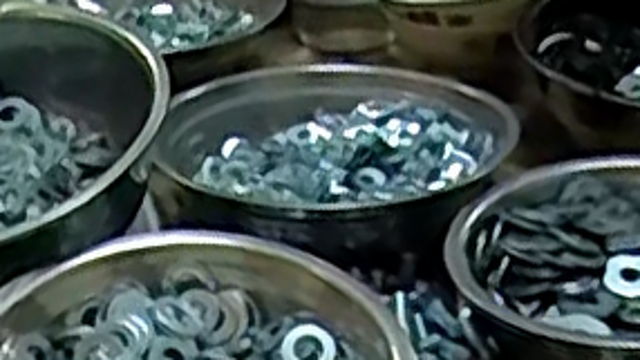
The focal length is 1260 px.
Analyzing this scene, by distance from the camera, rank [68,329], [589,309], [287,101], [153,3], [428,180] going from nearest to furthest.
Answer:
[68,329]
[589,309]
[428,180]
[287,101]
[153,3]

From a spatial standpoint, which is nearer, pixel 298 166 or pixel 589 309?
pixel 589 309

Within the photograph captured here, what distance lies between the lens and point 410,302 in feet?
2.223

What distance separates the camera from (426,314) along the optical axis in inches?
26.33

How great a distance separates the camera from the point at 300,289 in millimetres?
573

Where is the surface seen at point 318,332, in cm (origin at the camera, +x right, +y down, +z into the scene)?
(-0.1, 6.7, 55.8)

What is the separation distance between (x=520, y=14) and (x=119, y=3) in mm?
316

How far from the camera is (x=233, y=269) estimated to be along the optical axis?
0.577 m

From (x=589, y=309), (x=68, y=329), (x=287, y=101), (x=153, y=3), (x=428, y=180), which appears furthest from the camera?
(x=153, y=3)

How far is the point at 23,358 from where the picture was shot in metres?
0.535

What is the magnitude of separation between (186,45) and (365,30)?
0.169 meters

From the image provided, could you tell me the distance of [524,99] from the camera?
3.195 ft

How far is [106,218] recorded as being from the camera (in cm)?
63.5

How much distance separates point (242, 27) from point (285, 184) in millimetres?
198

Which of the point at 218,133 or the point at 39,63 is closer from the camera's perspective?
the point at 39,63

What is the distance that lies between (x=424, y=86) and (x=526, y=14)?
95mm

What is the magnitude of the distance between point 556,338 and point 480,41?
1.178 ft

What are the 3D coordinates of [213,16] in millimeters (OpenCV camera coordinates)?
(-85, -130, 1004)

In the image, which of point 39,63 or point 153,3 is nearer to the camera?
point 39,63

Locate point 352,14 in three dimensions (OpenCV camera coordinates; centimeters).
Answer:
(2.7, -13.9, 106.8)

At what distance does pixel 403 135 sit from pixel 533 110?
0.187 metres

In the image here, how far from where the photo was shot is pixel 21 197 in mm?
634

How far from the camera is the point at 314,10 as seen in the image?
1085mm
